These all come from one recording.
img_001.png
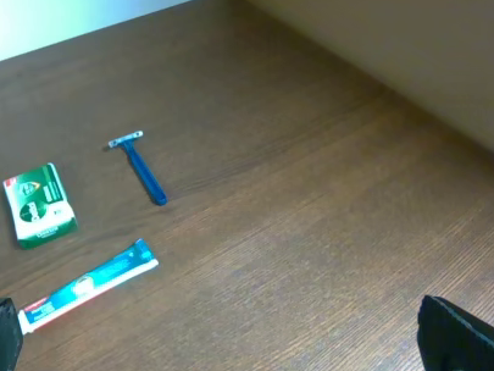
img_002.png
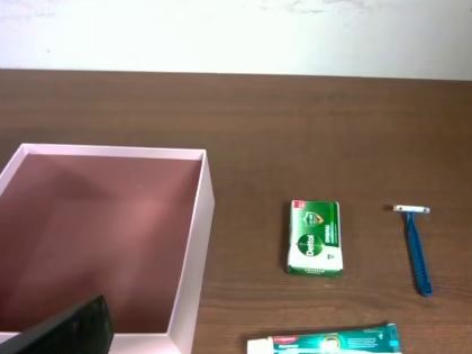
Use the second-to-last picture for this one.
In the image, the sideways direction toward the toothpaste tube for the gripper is left.
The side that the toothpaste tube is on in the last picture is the right.
